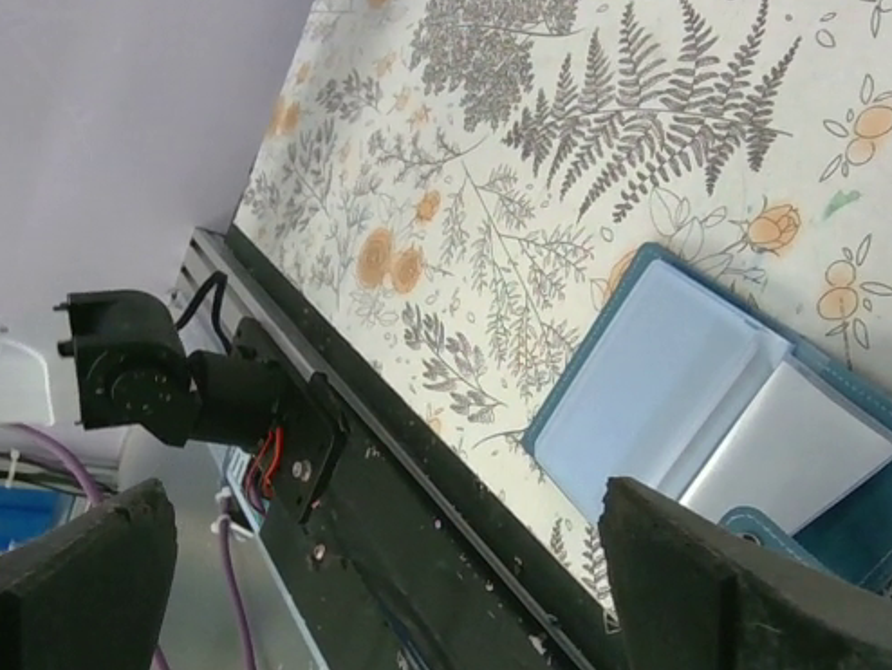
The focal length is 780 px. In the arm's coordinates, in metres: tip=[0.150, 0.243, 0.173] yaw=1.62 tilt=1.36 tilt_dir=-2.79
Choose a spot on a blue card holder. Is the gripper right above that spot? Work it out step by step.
Blue card holder: at (876, 528)
Where the gripper would land: (834, 552)
Error right in the picture ≈ 0.025 m
Error up in the picture ≈ 0.002 m
Picture right, in the arm's axes = (cos(yaw), sin(yaw)) = (cos(1.62), sin(1.62)) = (-0.049, 0.999)
Picture up, in the arm's axes = (-sin(yaw), cos(yaw)) = (-0.999, -0.049)
Move = error right × picture right + error up × picture up = 0.025 × (-0.049, 0.999) + 0.002 × (-0.999, -0.049) = (-0.003, 0.025) m
New position = tip + move = (0.150, 0.243) + (-0.003, 0.025) = (0.147, 0.268) m
Distance to move = √((-0.003)² + 0.025²) = 0.025 m
Lined up (within 0.02 m)? 0.025 ≥ 0.02, so no
